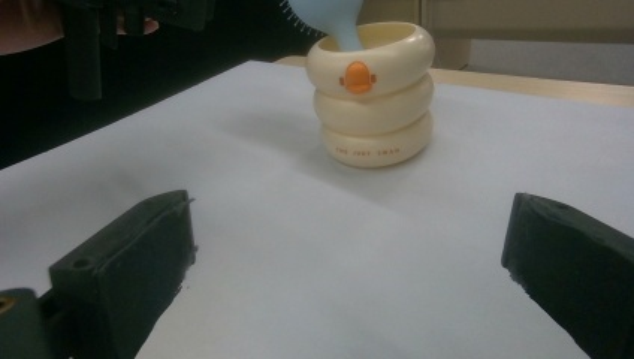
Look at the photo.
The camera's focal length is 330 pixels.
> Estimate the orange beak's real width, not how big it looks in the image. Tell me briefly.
I'd say 2.0 centimeters.
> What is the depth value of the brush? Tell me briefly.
The camera is 25.3 centimeters from the brush.
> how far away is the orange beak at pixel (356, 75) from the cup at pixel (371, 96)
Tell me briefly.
About 2.1 centimeters apart.
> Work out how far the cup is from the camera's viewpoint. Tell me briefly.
The depth is 23.9 centimeters.
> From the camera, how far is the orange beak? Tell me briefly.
22.7 centimeters from the camera.
